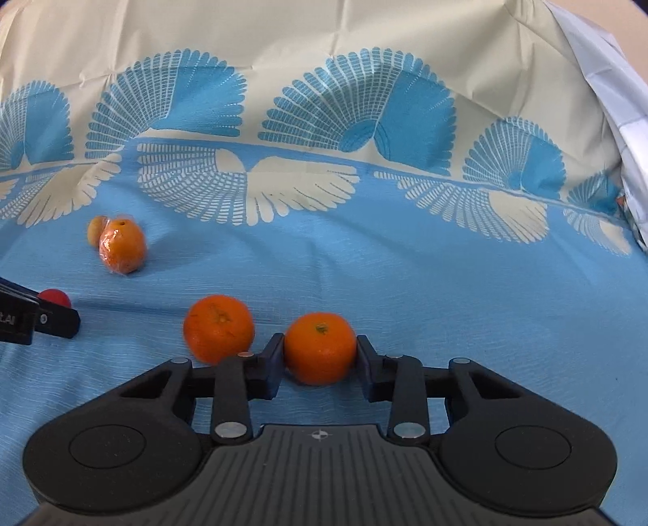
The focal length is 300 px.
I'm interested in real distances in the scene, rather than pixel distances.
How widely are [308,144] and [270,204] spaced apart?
116 mm

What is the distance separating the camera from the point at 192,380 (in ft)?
0.271

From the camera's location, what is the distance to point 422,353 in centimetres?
15.8

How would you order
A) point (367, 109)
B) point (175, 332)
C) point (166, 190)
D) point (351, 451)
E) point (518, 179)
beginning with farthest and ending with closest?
point (518, 179) → point (367, 109) → point (166, 190) → point (175, 332) → point (351, 451)

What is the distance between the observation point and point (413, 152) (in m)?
0.372

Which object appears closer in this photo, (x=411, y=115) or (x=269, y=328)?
(x=269, y=328)

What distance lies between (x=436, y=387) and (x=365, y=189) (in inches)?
10.63

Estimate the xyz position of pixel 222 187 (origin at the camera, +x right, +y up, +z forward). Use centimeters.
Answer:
(-10.2, 8.7, 29.5)

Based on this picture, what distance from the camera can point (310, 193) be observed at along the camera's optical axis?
301 mm

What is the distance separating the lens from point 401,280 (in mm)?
205

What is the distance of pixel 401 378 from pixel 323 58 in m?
0.359

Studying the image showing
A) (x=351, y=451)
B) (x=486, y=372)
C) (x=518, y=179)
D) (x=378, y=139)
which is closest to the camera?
(x=351, y=451)

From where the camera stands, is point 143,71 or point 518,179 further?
point 518,179

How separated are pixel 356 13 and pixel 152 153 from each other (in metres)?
0.323

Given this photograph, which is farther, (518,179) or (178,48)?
(518,179)

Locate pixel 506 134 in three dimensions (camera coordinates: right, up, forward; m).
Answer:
(0.301, 0.223, 0.390)

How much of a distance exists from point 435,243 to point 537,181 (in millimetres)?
371

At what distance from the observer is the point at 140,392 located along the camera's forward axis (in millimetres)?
71

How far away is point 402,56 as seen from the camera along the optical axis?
29.5cm

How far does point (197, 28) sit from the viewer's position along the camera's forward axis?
28.2 centimetres

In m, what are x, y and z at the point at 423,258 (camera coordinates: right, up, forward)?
(0.081, 0.011, 0.229)

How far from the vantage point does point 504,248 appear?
26.8cm

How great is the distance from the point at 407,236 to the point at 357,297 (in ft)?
0.317
